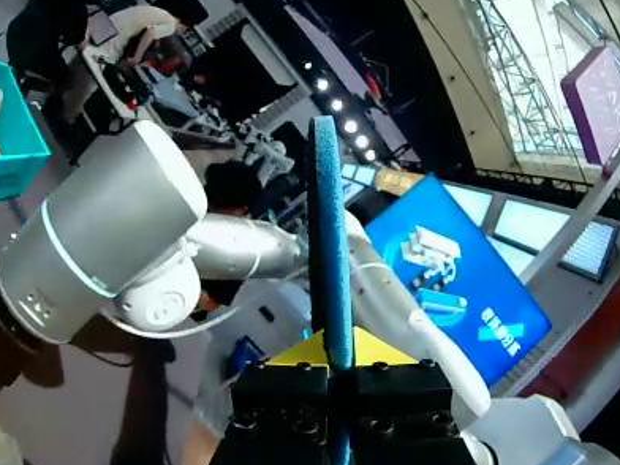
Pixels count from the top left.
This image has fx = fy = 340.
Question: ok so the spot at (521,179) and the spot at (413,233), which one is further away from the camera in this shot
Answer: the spot at (521,179)

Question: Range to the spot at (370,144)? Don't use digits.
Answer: six hundred forty-eight centimetres

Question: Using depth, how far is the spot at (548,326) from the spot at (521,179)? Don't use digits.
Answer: four hundred fifty-four centimetres

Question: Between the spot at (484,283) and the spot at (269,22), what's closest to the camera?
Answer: the spot at (484,283)

